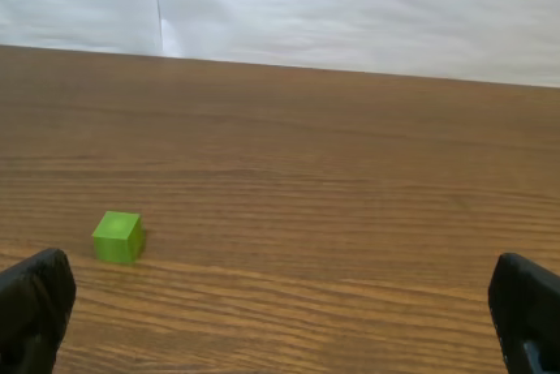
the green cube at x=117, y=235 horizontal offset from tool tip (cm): left by 11.8
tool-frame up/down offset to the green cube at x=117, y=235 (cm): down by 12.6
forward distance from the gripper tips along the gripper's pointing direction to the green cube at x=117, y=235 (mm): 160
